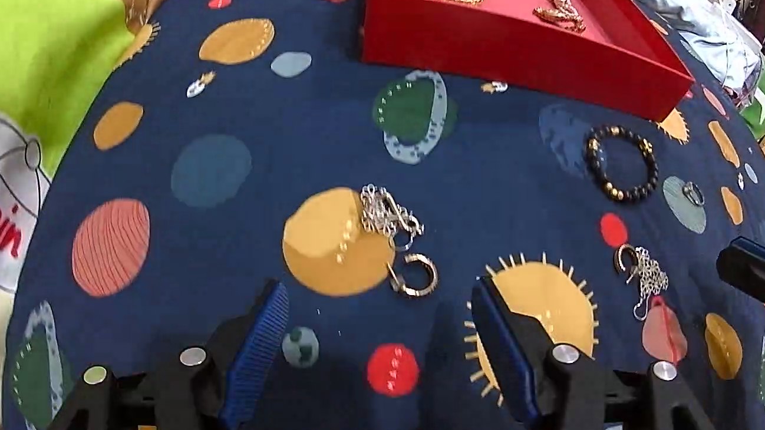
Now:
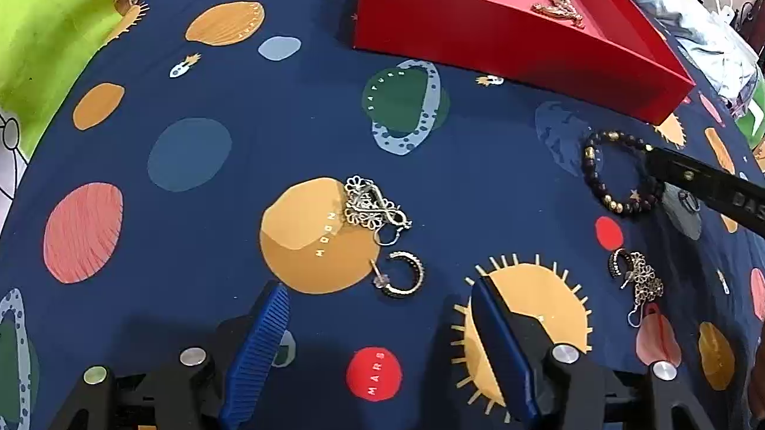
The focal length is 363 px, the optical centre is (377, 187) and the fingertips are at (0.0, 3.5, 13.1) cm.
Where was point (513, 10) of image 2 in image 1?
[515, 19]
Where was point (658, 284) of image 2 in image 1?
[663, 278]
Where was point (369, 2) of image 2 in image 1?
[375, 18]
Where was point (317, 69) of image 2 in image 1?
[328, 84]
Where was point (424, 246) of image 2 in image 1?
[437, 249]
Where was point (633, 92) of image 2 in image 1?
[634, 91]
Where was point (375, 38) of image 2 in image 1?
[382, 52]
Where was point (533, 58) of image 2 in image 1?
[535, 64]
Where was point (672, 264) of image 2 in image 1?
[676, 258]
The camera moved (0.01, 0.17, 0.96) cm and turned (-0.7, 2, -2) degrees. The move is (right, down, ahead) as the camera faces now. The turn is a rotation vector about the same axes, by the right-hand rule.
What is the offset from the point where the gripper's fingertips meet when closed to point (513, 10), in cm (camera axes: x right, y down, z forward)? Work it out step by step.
Same point in image 1: (515, 19)
Lens distortion: too large to triangulate
Depth by eye ≈ 16.3 cm
Right of the camera ≈ 7.1 cm
Down from the camera ≈ -9.2 cm
Offset = (right, down, depth) - fingertips = (7.1, -9.2, 16.3) - (0.0, 3.5, 13.1) = (7.1, -12.7, 3.2) cm
Between the fingers? no
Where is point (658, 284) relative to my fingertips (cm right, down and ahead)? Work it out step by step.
Same point in image 1: (663, 278)
Lens distortion: too large to triangulate
Depth by eye ≈ 14.8 cm
Right of the camera ≈ 15.3 cm
Down from the camera ≈ 5.3 cm
Offset = (right, down, depth) - fingertips = (15.3, 5.3, 14.8) - (0.0, 3.5, 13.1) = (15.3, 1.8, 1.7) cm
Between the fingers? no
